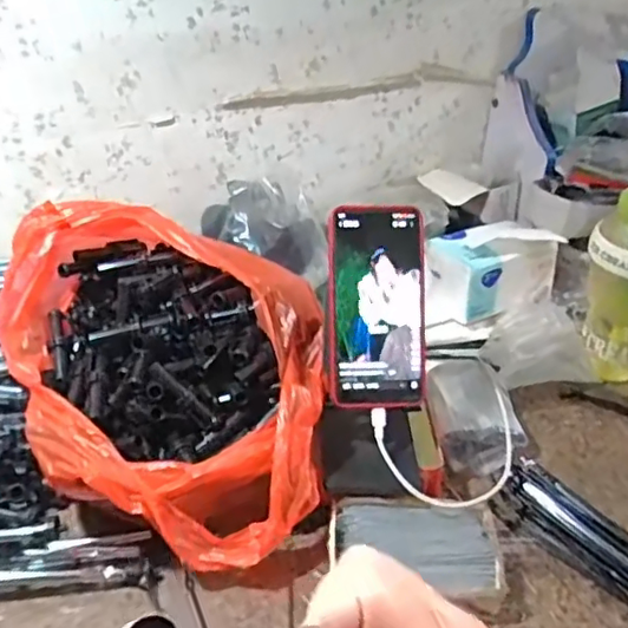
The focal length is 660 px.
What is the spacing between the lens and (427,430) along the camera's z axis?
59.2cm

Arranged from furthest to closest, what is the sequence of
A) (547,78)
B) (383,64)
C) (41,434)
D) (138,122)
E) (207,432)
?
1. (547,78)
2. (383,64)
3. (138,122)
4. (207,432)
5. (41,434)

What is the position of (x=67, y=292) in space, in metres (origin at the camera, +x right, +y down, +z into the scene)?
(-0.231, -0.021, 0.620)

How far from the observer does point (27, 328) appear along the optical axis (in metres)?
0.582

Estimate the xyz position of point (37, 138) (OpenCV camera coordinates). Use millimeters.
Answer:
(-300, -190, 714)

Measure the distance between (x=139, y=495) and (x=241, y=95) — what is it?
49.7 cm

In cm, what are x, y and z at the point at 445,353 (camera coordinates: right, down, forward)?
(15.4, 4.6, 77.0)

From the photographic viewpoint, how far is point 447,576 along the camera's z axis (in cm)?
49.1

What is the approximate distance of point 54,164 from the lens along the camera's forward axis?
735mm

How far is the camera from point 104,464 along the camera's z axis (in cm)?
47.7

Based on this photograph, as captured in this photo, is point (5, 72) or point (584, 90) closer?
point (5, 72)

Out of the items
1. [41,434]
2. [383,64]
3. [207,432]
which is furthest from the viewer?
[383,64]

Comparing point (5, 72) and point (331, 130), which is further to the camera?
point (331, 130)

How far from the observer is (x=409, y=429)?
0.595m

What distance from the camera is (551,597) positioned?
1.689 ft

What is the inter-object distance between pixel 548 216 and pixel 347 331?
1.419ft

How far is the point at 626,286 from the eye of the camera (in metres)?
0.685

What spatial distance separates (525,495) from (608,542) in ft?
0.240

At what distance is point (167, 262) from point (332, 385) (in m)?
0.188

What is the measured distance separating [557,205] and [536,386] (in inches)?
9.49

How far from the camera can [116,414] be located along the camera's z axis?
546 mm

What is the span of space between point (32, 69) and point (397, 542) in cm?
57.8

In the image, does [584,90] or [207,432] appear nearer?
[207,432]
